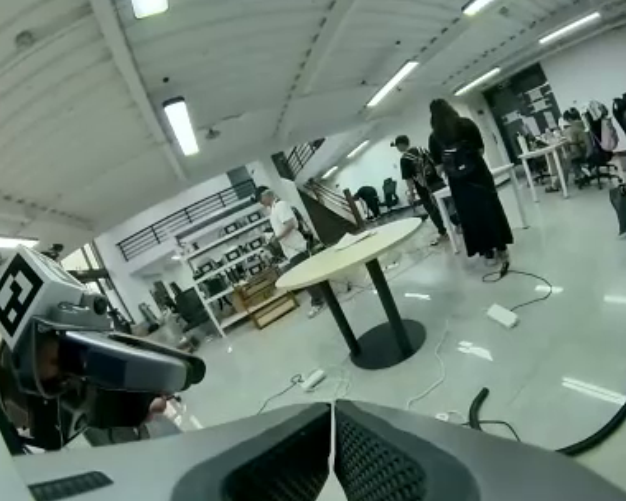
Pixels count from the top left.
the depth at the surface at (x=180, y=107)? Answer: 206.8 centimeters
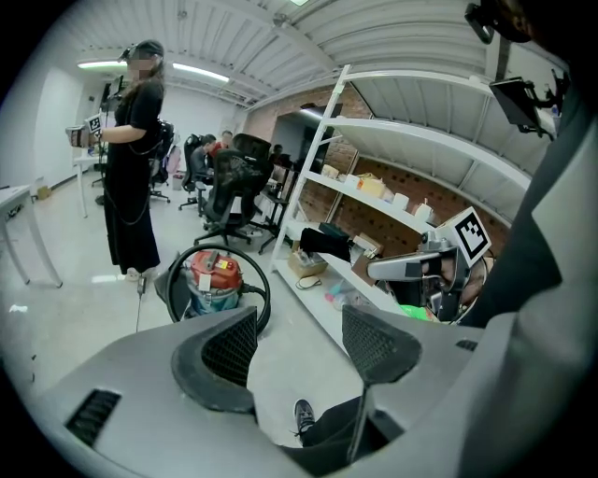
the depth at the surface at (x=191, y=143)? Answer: 147.0 centimeters
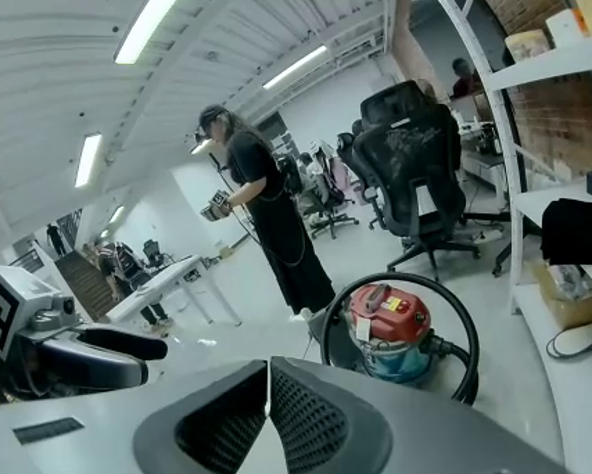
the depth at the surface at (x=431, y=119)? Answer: 89.7 centimeters
